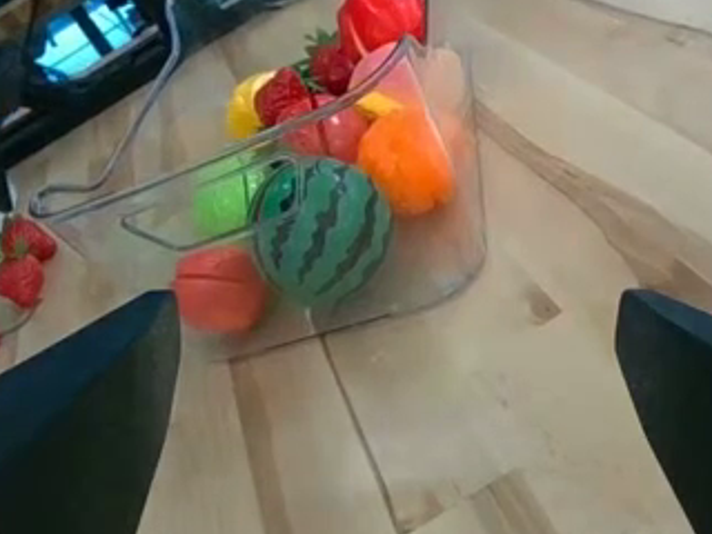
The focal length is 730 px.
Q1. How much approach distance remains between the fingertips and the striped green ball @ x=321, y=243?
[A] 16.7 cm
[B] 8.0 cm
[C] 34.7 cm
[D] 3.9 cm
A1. A

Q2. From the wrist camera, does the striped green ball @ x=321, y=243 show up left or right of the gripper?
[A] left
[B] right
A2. A

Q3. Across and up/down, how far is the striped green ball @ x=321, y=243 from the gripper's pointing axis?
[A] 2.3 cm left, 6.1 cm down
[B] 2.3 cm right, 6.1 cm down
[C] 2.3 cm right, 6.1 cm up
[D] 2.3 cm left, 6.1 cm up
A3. A

